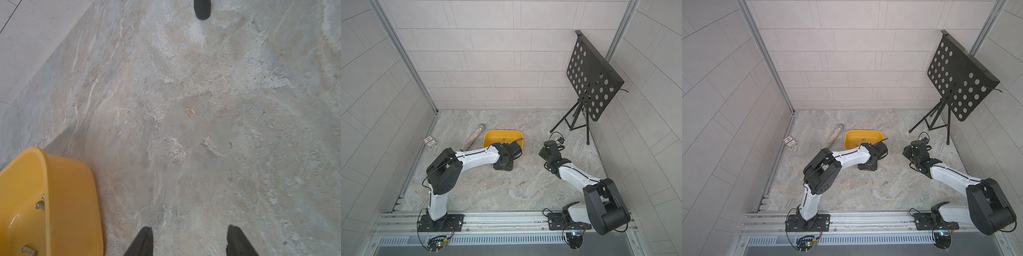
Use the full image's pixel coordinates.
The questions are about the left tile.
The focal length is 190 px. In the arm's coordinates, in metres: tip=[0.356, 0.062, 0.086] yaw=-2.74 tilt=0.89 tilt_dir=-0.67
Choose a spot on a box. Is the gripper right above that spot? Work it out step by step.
Box: at (67, 181)
Going straight down, the gripper lands at: (236, 216)
Gap right in the image ≈ -0.168 m
Gap up in the image ≈ 0.025 m
Image right, in the arm's axes = (cos(yaw), sin(yaw)) = (cos(-2.74), sin(-2.74)) = (-0.920, -0.391)
Image up, in the arm's axes = (-sin(yaw), cos(yaw)) = (0.391, -0.920)
Move = gap right × image right + gap up × image up = -0.168 × (-0.920, -0.391) + 0.025 × (0.391, -0.920) = (0.164, 0.043) m
New position = tip + move = (0.356, 0.062) + (0.164, 0.043) = (0.520, 0.105) m
Distance to move = √(0.164² + 0.043²) = 0.170 m
Lined up (within 0.02 m)? 0.170 ≥ 0.02, so no
